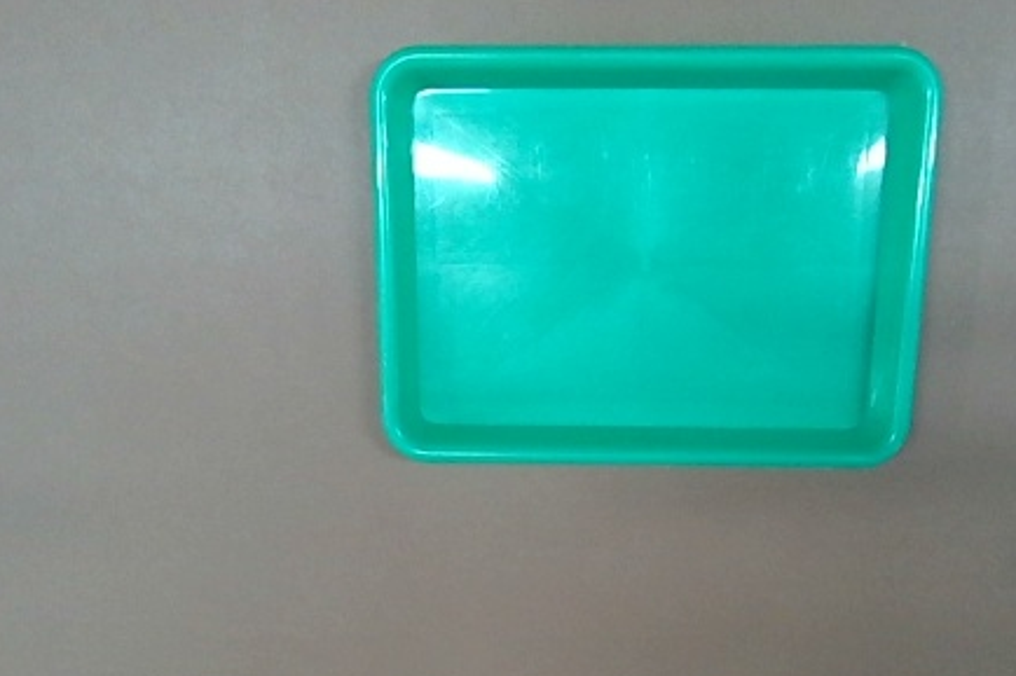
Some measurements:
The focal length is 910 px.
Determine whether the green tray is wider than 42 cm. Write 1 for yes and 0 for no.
0

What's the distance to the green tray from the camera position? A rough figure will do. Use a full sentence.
Measured from the camera, the green tray is 58 cm away.

